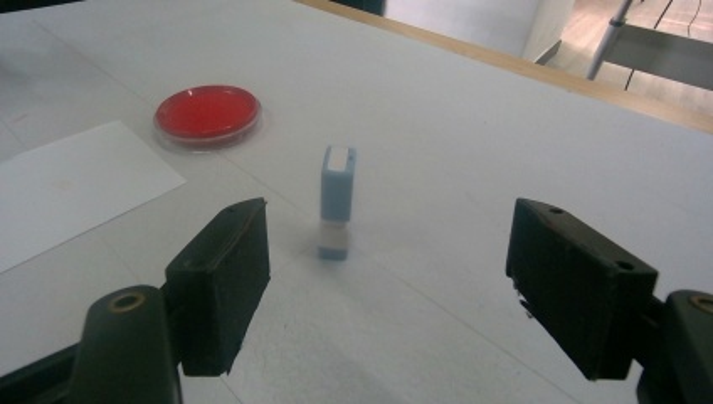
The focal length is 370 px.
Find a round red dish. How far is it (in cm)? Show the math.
Location: (205, 115)
Edge pixels: (155, 116), (258, 116)
Size in pixels = 258 − 155 = 103 px
Actual size ≈ 7.7 cm
Distance from the camera = focal length × actual size / size in pixels = 370 × 7.7 / 103 = 27.7 cm
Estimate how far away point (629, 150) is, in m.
0.294
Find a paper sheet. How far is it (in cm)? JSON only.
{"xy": [79, 180], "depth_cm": 23.9}
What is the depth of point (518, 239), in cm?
9.3
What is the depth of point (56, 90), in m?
0.324
